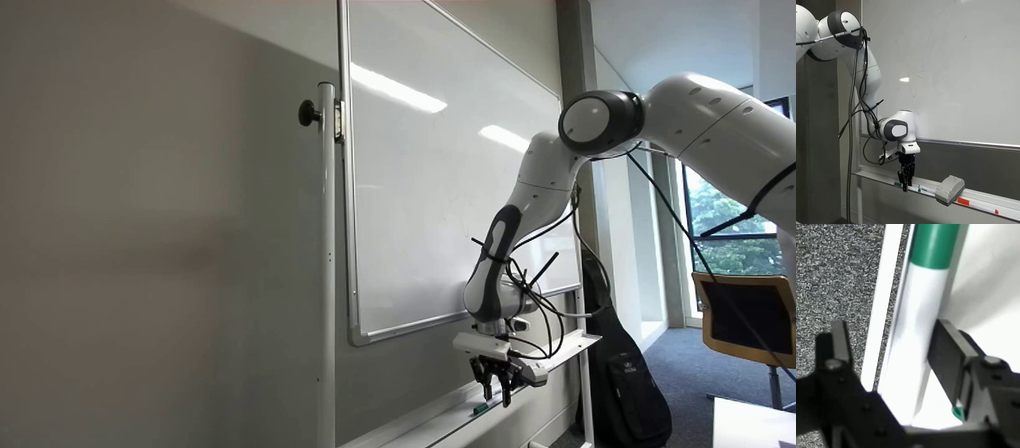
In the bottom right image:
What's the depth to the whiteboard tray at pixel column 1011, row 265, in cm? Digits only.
17.0
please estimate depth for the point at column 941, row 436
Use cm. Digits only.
9.9
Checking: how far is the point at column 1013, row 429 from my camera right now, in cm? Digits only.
9.8
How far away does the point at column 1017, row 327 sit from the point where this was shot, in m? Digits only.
0.183
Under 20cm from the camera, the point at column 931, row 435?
Yes
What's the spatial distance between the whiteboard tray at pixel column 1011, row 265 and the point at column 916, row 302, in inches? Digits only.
1.8
